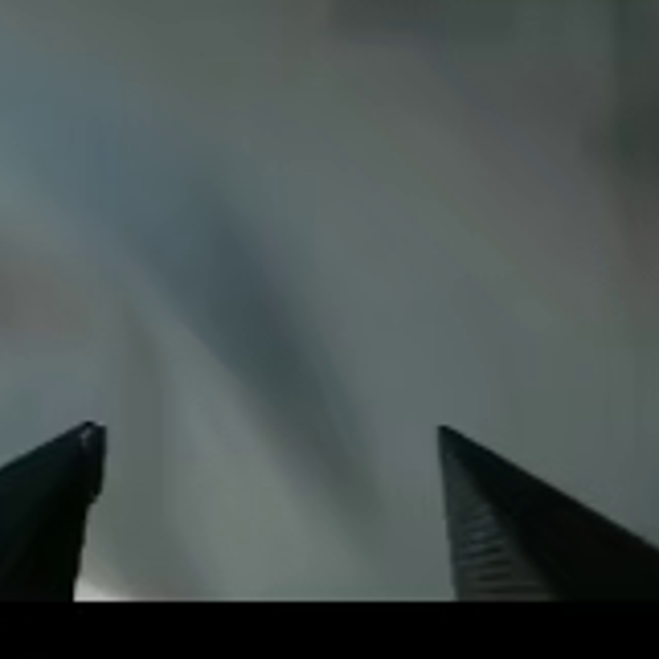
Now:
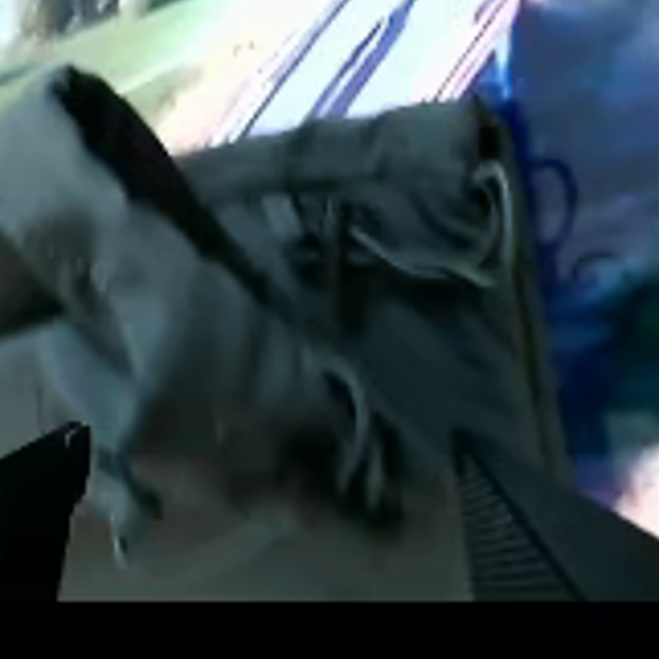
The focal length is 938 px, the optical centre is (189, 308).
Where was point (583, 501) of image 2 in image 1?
on the gripper
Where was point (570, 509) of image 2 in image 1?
on the gripper
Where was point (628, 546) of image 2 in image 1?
on the gripper
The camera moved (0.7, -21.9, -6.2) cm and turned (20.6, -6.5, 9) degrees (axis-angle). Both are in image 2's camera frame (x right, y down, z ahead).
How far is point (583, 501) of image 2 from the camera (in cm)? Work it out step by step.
Same point in image 1: it moves with the camera, so can't triangulate
Depth by eye: about 13.2 cm
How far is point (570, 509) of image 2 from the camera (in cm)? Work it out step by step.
Same point in image 1: it moves with the camera, so can't triangulate
Depth by eye: about 12.8 cm
